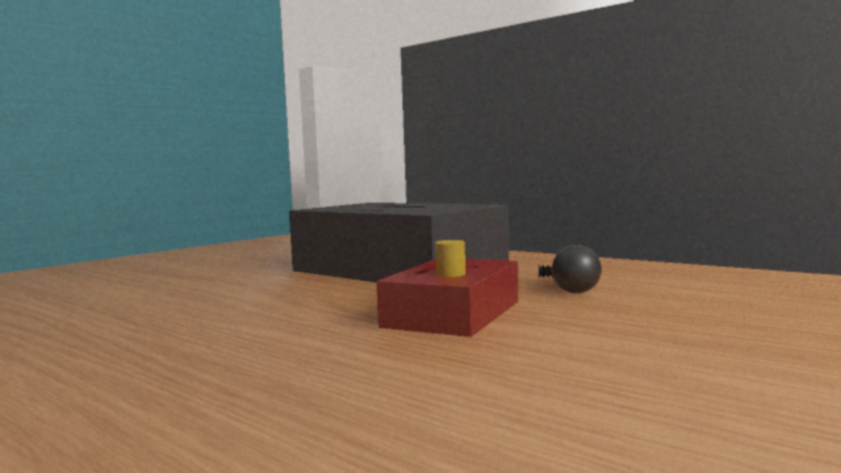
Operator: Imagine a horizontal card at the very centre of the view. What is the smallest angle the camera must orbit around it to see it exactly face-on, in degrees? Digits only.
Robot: 83
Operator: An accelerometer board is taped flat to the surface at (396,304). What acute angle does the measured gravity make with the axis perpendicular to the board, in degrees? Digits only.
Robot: 90
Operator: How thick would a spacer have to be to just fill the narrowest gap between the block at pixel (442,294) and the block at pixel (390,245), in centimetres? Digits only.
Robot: 2.5
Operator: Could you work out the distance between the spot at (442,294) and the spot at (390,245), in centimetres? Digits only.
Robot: 18.5
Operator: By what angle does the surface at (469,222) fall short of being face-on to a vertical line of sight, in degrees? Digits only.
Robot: 90
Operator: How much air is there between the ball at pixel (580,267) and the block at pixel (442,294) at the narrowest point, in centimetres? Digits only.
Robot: 3.9
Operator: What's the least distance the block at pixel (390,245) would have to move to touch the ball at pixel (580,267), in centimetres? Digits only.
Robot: 9.4
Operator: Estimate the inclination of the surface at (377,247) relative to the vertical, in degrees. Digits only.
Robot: 0
